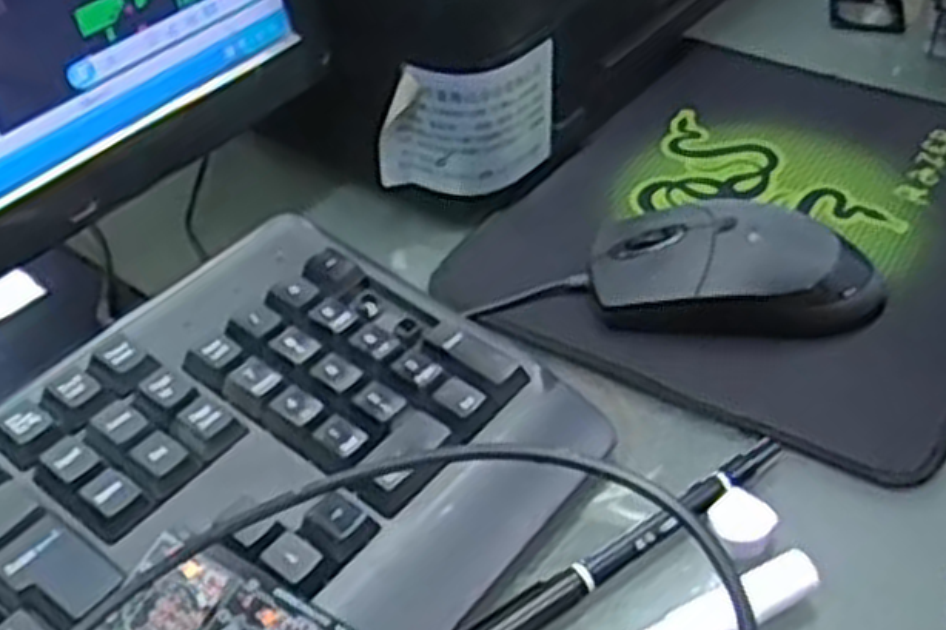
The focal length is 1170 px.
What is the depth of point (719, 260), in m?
0.450
